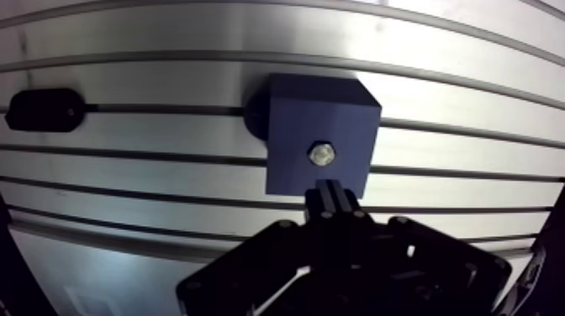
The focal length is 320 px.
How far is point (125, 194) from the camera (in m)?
0.334
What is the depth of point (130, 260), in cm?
36.5
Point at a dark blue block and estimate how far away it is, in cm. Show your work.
Location: (324, 107)
Opposite edges: (268, 134), (375, 137)
Apparent size = √((375 - 268)² + (137 - 134)²) = 107 px
Physical size ≈ 7.3 cm
Depth = focal length · physical size / apparent size = 320 · 7.3 / 107 = 21.8 cm
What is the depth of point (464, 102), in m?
0.268
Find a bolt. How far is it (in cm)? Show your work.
Location: (320, 153)
Opposite edges: (308, 154), (335, 154)
Apparent size = 335 - 308 = 27 px
Physical size ≈ 1.9 cm
Depth = focal length · physical size / apparent size = 320 · 1.9 / 27 = 22.5 cm
